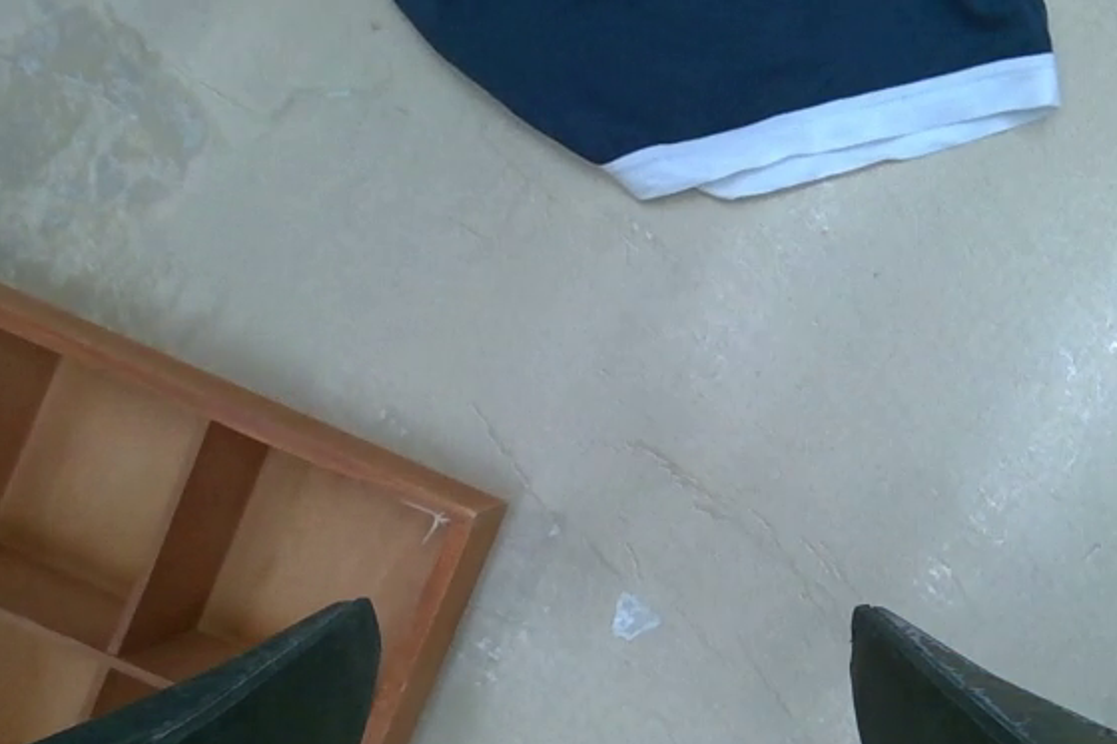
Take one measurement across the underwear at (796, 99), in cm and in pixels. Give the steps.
Real span ≈ 19.1 cm
Edge pixels: (499, 99), (1058, 99)
Span in pixels = 1058 - 499 = 559 px
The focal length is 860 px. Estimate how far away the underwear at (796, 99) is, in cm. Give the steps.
Distance from the camera = focal length × real span / span in pixels = 860 × 19.1 / 559 = 29.4 cm
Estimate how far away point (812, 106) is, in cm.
29.9
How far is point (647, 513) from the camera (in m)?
0.309
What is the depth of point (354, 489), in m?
0.307
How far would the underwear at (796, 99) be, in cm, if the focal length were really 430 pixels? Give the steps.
Distance from the camera = focal length × real span / span in pixels = 430 × 19.1 / 559 = 14.7 cm
